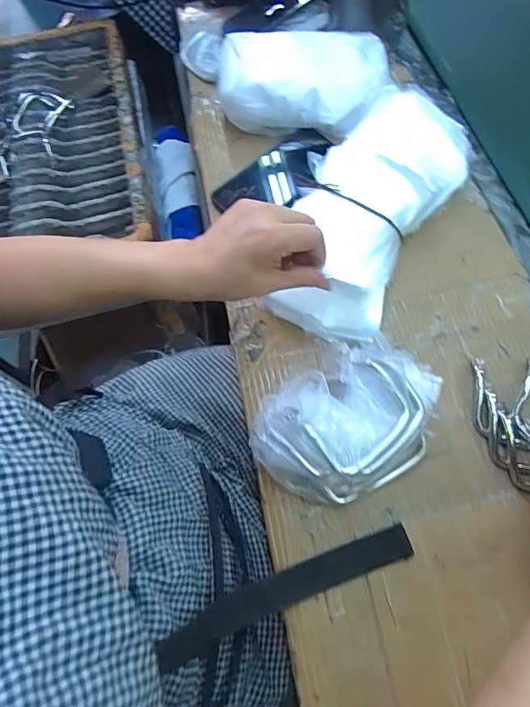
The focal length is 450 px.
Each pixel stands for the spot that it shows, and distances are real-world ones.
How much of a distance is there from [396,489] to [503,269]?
0.253m

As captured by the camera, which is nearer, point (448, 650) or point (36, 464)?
point (36, 464)

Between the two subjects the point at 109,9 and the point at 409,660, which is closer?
the point at 409,660

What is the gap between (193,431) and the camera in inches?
20.18

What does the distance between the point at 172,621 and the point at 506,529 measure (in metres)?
0.267

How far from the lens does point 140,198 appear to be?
648 millimetres

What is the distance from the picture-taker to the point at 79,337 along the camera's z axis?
3.884 feet

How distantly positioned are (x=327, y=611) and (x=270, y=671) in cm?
8.4

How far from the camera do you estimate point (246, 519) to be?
49.3cm

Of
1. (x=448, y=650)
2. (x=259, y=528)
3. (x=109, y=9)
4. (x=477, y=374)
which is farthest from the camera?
(x=109, y=9)

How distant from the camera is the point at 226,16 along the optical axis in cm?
61.9

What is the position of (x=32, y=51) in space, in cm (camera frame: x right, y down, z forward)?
(-44.7, -58.4, 77.3)

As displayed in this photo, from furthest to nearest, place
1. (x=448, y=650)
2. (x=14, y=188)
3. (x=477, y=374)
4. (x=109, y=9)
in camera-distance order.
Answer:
(x=109, y=9) > (x=14, y=188) > (x=477, y=374) > (x=448, y=650)

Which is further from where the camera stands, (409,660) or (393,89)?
(393,89)

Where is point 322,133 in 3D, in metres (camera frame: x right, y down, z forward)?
(0.076, -0.292, 0.530)

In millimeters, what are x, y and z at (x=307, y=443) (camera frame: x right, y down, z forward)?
(35, 59, 371)

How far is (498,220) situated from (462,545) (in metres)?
0.330

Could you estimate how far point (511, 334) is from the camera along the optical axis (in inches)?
17.65

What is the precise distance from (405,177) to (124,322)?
0.922 metres

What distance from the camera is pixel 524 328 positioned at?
0.448 meters

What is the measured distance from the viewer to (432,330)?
1.506 feet

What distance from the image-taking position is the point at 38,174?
68.8 centimetres

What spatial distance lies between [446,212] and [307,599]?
397mm
